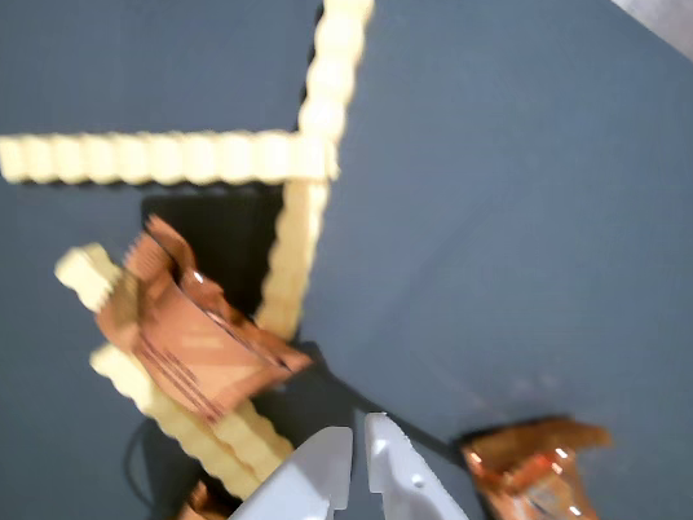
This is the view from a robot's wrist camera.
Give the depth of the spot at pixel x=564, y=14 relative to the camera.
approximately 12.8 cm
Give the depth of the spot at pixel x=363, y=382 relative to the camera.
approximately 15.2 cm
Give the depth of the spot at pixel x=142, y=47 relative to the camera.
approximately 12.7 cm
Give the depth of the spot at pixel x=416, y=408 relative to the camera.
approximately 15.3 cm
